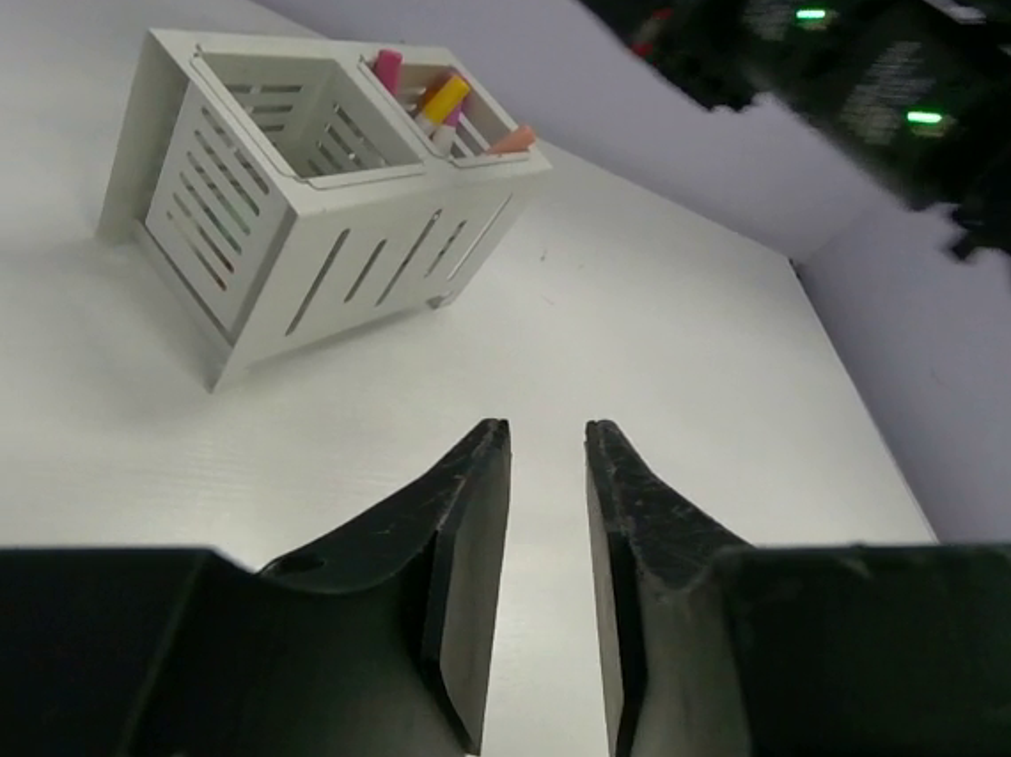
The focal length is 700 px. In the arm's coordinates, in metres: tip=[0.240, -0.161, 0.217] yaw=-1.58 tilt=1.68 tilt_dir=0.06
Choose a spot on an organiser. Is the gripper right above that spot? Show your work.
Organiser: pixel (281, 187)
Spot straight below the gripper: (250, 721)
Error right in the picture ~ -0.076 m (measured in the arm's xy plane; from this camera angle, the point appears right of the landing spot)
Error up in the picture ~ 0.147 m
Picture right, in the arm's axes = (cos(yaw), sin(yaw)) = (cos(-1.58), sin(-1.58)) = (-0.009, -1.000)
Picture up, in the arm's axes = (-sin(yaw), cos(yaw)) = (1.000, -0.009)
Move = error right * picture right + error up * picture up = -0.076 * (-0.009, -1.000) + 0.147 * (1.000, -0.009) = (0.148, 0.075) m
Goal = tip + move = (0.240, -0.161) + (0.148, 0.075) = (0.388, -0.086) m
Distance to move = sqrt(0.148**2 + 0.075**2) = 0.166 m
Lined up (within 0.02 m)? 0.166 >= 0.02, so no
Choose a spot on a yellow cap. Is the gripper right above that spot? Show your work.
Yellow cap: pixel (447, 98)
Spot straight below the gripper: (250, 721)
Error right in the picture ~ -0.024 m (measured in the arm's xy plane; from this camera angle, the point appears right of the landing spot)
Error up in the picture ~ 0.300 m
Picture right, in the arm's axes = (cos(yaw), sin(yaw)) = (cos(-1.58), sin(-1.58)) = (-0.009, -1.000)
Picture up, in the arm's axes = (-sin(yaw), cos(yaw)) = (1.000, -0.009)
Move = error right * picture right + error up * picture up = -0.024 * (-0.009, -1.000) + 0.300 * (1.000, -0.009) = (0.300, 0.021) m
Goal = tip + move = (0.240, -0.161) + (0.300, 0.021) = (0.540, -0.140) m
Distance to move = sqrt(0.300**2 + 0.021**2) = 0.301 m
Lined up (within 0.02 m)? 0.301 >= 0.02, so no
